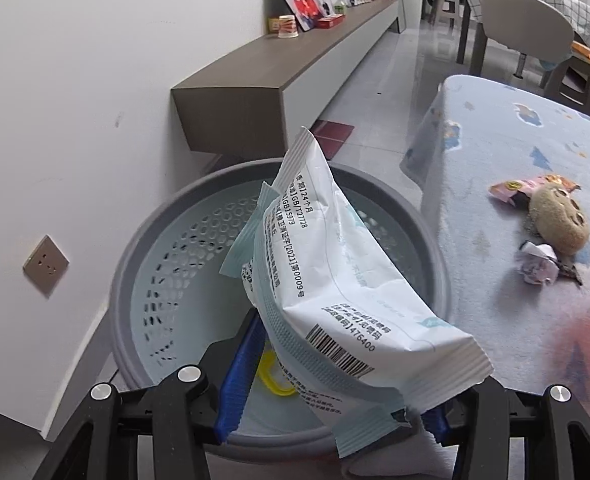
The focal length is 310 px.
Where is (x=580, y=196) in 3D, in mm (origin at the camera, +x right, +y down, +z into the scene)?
(355, -55, 264)

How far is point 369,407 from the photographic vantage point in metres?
0.08

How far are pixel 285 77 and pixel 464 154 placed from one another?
0.49 metres

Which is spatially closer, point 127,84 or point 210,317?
point 210,317

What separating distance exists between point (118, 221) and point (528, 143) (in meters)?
0.83

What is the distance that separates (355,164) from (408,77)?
1.03 metres

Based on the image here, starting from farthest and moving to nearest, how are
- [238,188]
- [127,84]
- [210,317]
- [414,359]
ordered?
[127,84]
[210,317]
[238,188]
[414,359]

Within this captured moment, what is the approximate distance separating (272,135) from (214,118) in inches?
6.48

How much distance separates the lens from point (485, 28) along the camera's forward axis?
807 mm

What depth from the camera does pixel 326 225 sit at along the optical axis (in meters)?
0.10

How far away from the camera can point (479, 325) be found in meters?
0.19

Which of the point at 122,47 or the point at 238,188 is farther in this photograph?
the point at 122,47

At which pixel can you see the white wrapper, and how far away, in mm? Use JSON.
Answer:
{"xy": [331, 298], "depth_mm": 88}

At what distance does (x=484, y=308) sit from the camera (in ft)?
0.65

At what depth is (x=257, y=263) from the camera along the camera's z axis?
0.345ft

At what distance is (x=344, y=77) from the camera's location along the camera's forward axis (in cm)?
107.0

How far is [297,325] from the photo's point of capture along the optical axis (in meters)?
0.08

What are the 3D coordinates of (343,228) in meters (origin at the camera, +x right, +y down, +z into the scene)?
(0.016, -0.004, 0.106)

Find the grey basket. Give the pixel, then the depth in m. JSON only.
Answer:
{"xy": [154, 263], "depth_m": 0.270}
